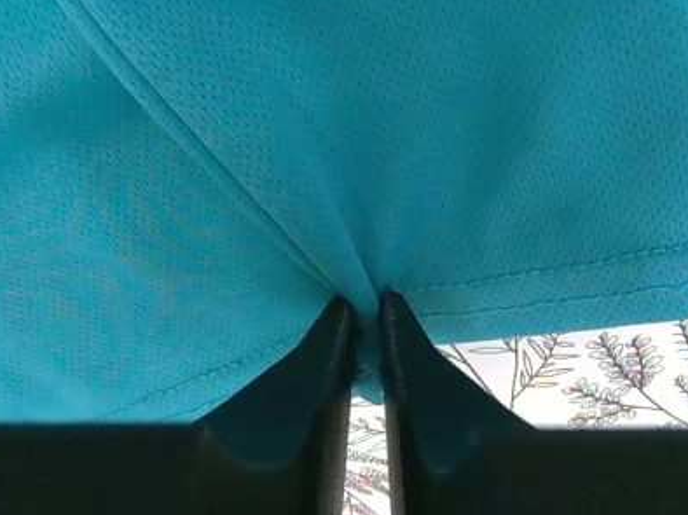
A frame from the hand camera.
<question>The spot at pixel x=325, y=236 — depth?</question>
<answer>The spot at pixel x=325, y=236 sits about 5.3 inches away.</answer>
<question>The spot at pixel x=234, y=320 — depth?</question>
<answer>The spot at pixel x=234, y=320 sits about 6.1 inches away.</answer>
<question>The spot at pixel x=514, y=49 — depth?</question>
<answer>The spot at pixel x=514, y=49 sits about 4.4 inches away.</answer>
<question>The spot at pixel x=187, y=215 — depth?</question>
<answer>The spot at pixel x=187, y=215 sits about 5.4 inches away.</answer>
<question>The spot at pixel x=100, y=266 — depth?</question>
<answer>The spot at pixel x=100, y=266 sits about 5.7 inches away.</answer>
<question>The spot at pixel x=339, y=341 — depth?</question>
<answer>The spot at pixel x=339, y=341 sits about 4.7 inches away.</answer>
